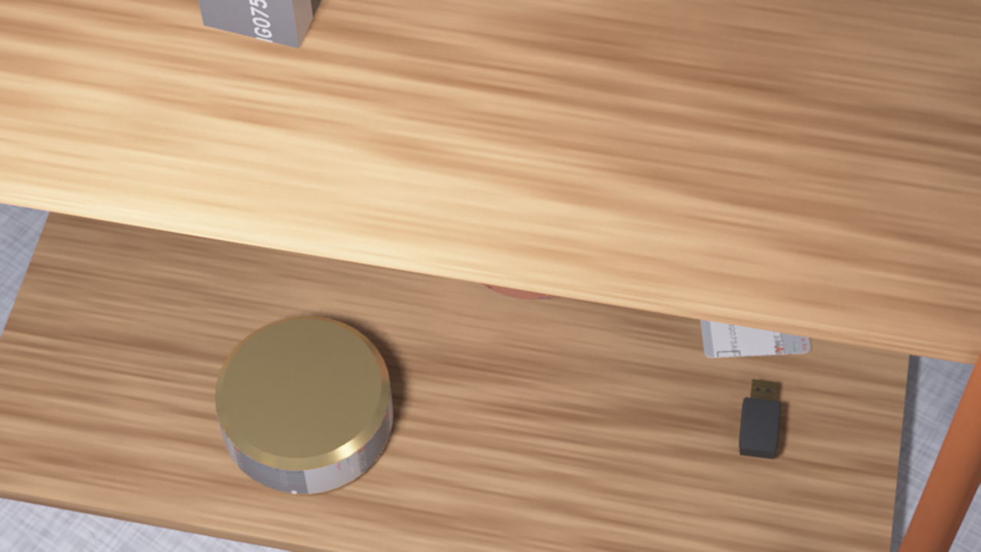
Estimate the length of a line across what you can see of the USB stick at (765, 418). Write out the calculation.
Physical span ≈ 1.9 cm
Edge pixels: (741, 417), (779, 420)
Apparent span = √((779 - 741)² + (420 - 417)²) = 38 px
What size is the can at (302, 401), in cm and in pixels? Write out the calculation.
Physical span ≈ 8.8 cm
Edge pixels: (290, 317), (317, 493)
Apparent span = √((317 - 290)² + (493 - 317)²) = 178 px
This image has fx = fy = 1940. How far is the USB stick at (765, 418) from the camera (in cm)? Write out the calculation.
Depth = focal length × physical span / apparent span = 1940 × 1.9 / 38 = 97.0 cm
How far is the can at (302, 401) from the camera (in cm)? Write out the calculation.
Depth = focal length × physical span / apparent span = 1940 × 8.8 / 178 = 95.9 cm
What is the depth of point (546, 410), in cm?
97.0
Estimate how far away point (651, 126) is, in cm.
72.2
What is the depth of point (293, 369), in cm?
94.3
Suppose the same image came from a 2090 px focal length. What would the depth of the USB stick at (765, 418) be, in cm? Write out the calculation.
Depth = focal length × physical span / apparent span = 2090 × 1.9 / 38 = 104.5 cm
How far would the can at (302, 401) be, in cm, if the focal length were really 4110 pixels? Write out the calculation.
Depth = focal length × physical span / apparent span = 4110 × 8.8 / 178 = 203.2 cm
